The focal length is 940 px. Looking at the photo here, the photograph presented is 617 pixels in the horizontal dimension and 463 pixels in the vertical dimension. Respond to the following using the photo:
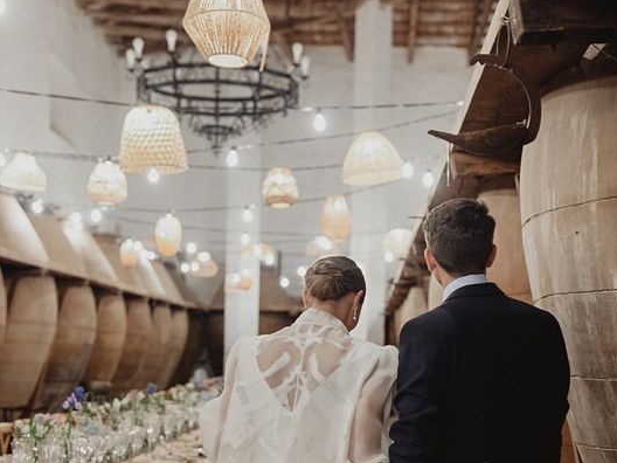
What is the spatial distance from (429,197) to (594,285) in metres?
2.88

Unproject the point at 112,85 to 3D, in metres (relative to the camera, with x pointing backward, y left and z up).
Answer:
(-16.94, 3.53, 2.62)

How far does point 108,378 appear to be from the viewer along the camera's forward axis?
1228cm

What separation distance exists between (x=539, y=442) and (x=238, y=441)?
0.80m

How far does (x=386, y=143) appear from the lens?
26.3ft

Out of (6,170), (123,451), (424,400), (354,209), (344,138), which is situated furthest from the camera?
(344,138)

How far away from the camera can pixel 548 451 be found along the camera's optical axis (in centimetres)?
206

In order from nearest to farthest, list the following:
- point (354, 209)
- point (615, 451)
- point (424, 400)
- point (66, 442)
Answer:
point (424, 400)
point (615, 451)
point (66, 442)
point (354, 209)

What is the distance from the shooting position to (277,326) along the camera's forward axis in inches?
661

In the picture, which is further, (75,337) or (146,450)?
(75,337)

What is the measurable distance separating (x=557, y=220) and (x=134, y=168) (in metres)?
4.20

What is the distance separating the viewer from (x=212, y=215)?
17.9m

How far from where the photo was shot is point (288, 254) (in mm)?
17341

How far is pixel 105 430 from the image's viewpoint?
212 inches

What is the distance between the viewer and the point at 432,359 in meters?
2.03

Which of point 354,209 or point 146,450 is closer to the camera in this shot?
point 146,450

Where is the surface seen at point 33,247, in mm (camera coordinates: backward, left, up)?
(-9286, 2700, -154)

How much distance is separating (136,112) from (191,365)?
1140cm

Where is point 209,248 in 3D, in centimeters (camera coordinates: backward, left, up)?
(-1776, 186, -32)

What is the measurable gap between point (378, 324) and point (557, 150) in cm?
1034

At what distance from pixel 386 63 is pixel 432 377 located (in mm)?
12217

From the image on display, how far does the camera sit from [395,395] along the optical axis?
218 cm
